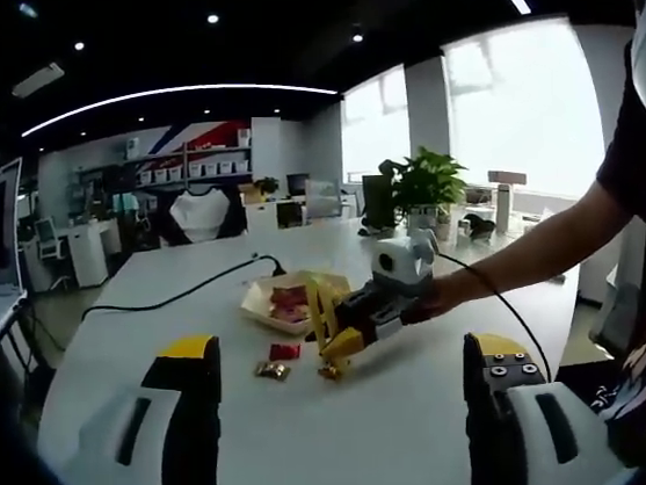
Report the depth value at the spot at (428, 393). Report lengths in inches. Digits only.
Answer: 8.7
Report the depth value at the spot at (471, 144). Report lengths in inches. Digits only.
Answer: 81.1
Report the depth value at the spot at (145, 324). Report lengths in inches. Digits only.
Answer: 14.4
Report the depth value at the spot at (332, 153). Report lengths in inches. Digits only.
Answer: 173.3
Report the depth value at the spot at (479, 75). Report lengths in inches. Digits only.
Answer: 66.6
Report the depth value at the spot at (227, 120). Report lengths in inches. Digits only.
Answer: 177.5
